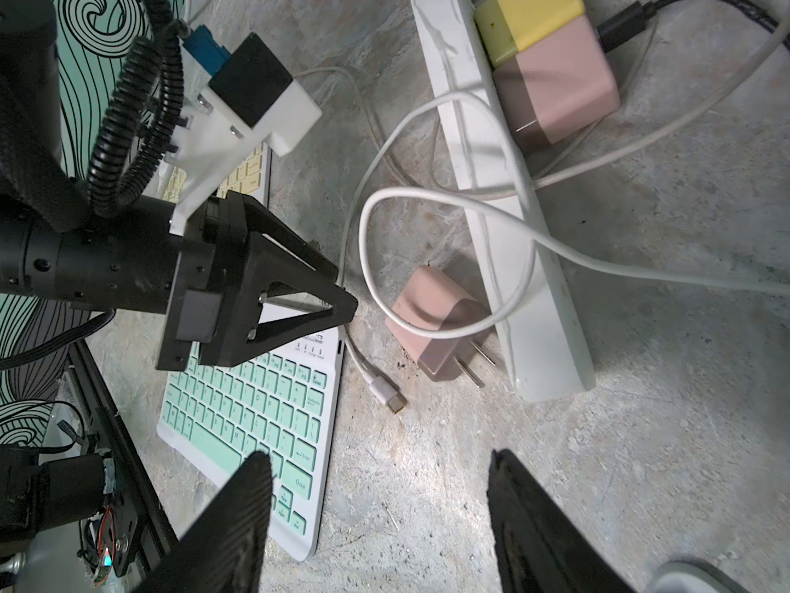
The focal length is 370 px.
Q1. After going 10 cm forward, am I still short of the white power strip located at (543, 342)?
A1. no

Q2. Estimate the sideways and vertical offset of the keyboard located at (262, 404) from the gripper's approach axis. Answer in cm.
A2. left by 9.0 cm and down by 14.1 cm

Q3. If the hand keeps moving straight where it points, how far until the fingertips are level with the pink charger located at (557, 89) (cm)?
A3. about 12.0 cm

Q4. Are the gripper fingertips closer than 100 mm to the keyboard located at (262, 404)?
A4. no

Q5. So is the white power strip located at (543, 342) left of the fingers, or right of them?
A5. right

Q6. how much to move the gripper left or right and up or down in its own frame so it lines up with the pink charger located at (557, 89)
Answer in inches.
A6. right by 3.2 in and up by 3.1 in

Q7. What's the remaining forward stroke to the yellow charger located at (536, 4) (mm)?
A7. about 153 mm

